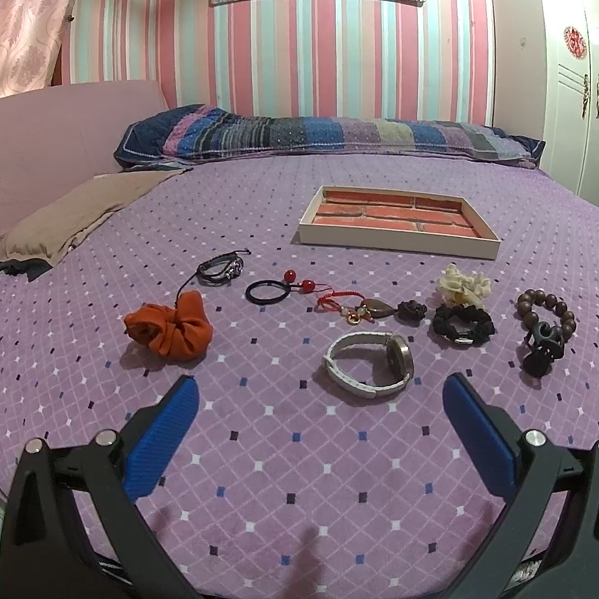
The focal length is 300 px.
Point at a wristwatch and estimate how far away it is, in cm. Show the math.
Pixel: (397, 351)
Endpoints: (328, 372), (411, 355)
Span in pixels = √((411 - 328)² + (372 - 355)²) = 85 px
True span ≈ 7.2 cm
Depth = focal length × true span / span in pixels = 300 × 7.2 / 85 = 25.4 cm
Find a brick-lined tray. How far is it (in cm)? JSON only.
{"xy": [341, 216], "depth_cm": 57.8}
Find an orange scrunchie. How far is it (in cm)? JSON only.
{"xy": [179, 334], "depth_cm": 26.0}
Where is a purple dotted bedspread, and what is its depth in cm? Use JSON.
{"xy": [295, 489], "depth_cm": 18.3}
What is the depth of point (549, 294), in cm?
32.5
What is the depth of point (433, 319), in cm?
31.9
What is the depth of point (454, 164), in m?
1.116
